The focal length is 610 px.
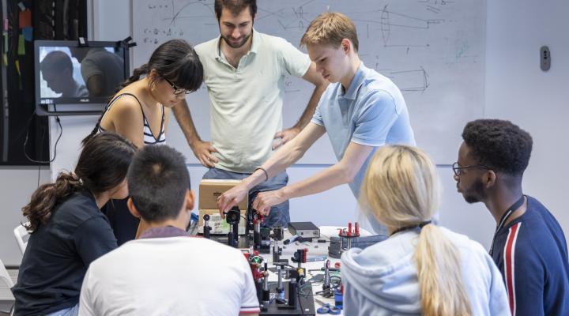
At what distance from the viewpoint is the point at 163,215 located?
61.4 inches

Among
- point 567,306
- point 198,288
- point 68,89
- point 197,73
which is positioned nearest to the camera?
point 198,288

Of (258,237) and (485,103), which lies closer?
(258,237)

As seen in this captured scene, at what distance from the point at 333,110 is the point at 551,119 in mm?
2082

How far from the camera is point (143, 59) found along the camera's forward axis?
4.54m

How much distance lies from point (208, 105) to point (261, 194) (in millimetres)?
1948

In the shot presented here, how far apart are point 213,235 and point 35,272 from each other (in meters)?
1.08

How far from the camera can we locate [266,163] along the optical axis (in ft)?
9.78

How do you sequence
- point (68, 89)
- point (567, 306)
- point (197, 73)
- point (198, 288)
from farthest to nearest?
1. point (68, 89)
2. point (197, 73)
3. point (567, 306)
4. point (198, 288)

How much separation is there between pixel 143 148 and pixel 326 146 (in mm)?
3053

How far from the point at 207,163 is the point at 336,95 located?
1087 millimetres

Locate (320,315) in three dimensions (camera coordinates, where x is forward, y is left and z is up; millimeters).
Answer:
(2043, -120, -526)

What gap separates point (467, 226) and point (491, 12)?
165cm

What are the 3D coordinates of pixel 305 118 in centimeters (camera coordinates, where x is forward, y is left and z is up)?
(388, -13, 25)

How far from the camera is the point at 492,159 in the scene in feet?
6.31

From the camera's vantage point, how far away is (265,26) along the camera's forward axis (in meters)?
4.52

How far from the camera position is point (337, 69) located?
273cm

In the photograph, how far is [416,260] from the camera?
1.40 meters

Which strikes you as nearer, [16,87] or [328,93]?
[328,93]

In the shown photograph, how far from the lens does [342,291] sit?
2.17 metres

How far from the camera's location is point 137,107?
9.00ft

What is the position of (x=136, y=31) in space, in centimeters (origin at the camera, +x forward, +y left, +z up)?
(450, 109, 93)

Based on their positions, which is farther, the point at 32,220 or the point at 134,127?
the point at 134,127
